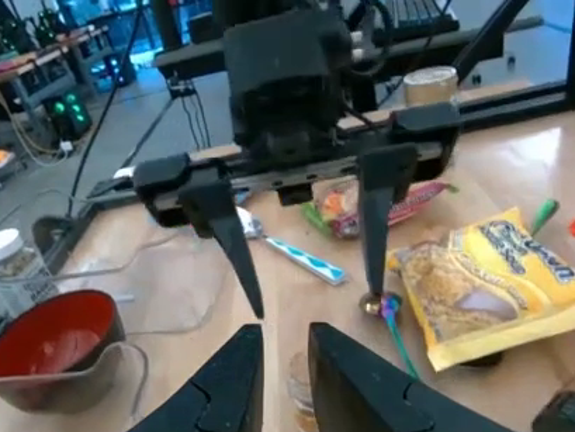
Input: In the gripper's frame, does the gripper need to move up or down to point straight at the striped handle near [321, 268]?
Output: down
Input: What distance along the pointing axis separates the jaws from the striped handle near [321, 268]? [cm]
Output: 31.7
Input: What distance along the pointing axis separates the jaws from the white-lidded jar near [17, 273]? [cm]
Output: 32.0
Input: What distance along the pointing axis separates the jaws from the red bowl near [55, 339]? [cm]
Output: 26.1
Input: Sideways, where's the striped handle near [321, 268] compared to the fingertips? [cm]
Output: 6.9 right
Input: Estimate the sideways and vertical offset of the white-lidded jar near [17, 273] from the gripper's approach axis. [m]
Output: 0.230 left, 0.113 down
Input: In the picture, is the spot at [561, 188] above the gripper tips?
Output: yes
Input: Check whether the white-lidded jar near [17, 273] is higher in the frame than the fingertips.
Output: yes
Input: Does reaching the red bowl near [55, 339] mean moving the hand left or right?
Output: left
